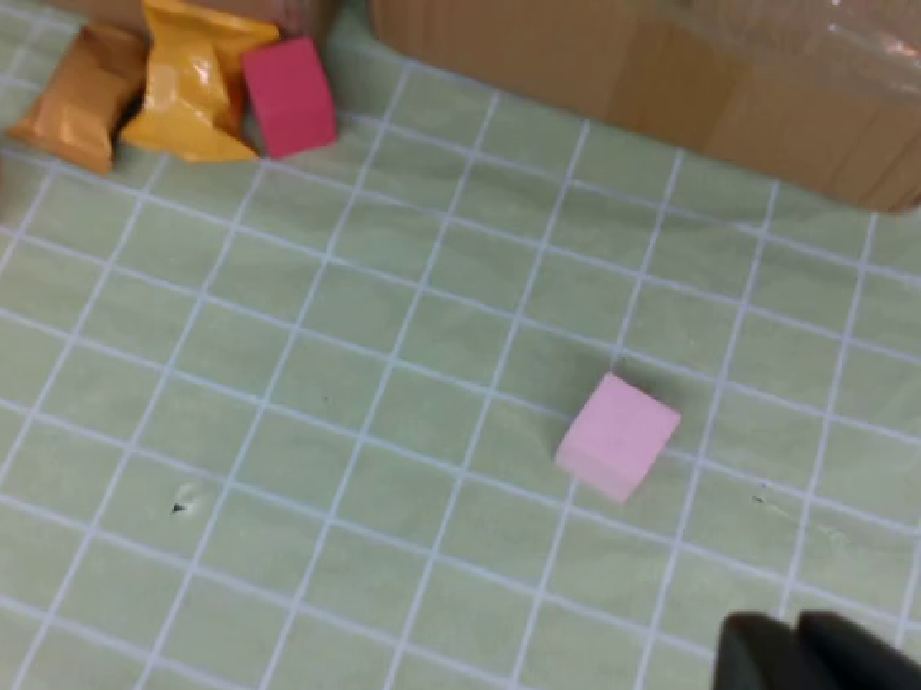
The pink cube measures 0.035 m across.
Along the camera's viewing axis, the pink cube is 0.403 m out.
